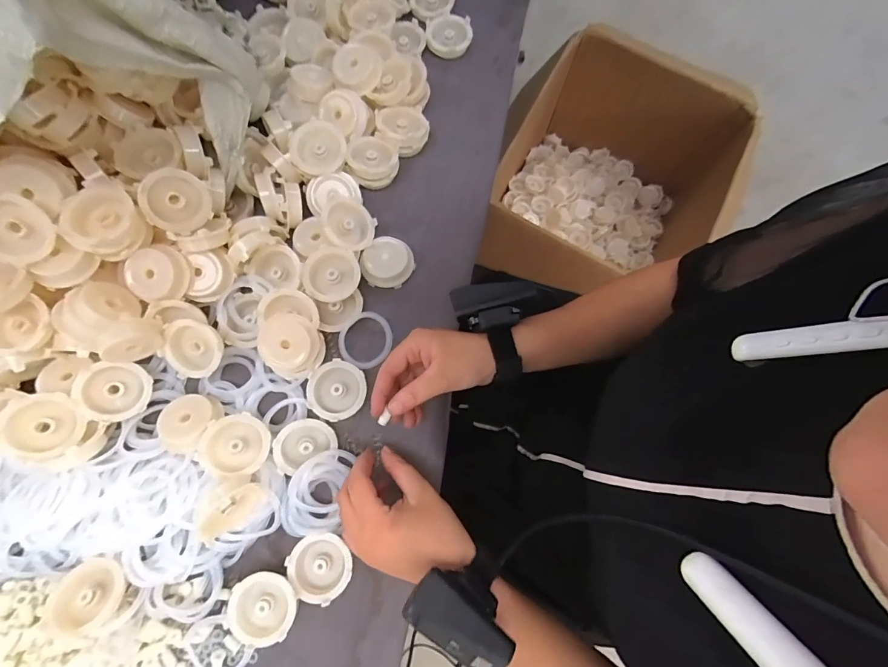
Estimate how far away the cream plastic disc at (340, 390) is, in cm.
37.3
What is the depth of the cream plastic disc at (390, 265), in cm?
40.4
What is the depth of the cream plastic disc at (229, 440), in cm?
33.8
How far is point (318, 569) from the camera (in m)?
0.34
